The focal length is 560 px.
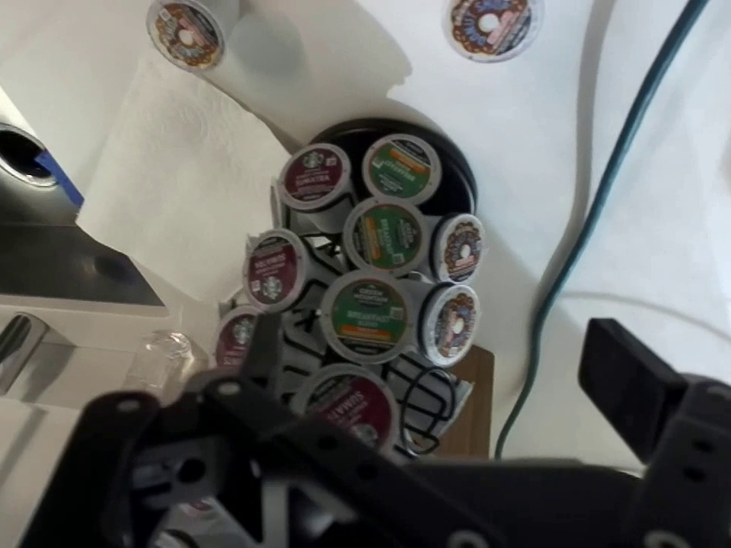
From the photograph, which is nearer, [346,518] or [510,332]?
[346,518]

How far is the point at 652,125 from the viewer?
1.181 feet

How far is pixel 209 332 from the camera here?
2.217ft

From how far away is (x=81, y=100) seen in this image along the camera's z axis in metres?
0.417

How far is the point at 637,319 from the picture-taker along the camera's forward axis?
506 millimetres

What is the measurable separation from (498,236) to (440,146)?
107 millimetres

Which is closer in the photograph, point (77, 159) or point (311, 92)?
point (311, 92)

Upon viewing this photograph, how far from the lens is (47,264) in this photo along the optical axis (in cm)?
81.4

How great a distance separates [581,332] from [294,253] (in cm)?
34.5

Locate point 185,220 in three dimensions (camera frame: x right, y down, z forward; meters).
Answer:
(-0.164, -0.049, 0.497)

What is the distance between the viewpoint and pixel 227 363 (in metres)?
0.264

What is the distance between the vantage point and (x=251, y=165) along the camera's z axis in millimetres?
434

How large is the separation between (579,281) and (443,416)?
0.752 feet

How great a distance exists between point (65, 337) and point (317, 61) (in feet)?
2.277

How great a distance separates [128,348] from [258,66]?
577 millimetres

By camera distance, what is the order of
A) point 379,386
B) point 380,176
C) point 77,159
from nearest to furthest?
point 379,386 < point 380,176 < point 77,159

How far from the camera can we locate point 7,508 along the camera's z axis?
0.760 m

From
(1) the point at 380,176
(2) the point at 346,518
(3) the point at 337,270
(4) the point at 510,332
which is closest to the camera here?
(2) the point at 346,518

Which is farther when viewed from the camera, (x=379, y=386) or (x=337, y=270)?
(x=337, y=270)

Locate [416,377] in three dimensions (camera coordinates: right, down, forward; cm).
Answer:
(2.6, 5.5, 29.9)

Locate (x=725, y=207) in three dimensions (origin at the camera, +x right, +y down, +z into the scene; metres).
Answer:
(0.243, -0.045, 0.399)

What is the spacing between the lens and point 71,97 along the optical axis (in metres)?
0.418

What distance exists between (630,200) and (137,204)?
40.1 cm
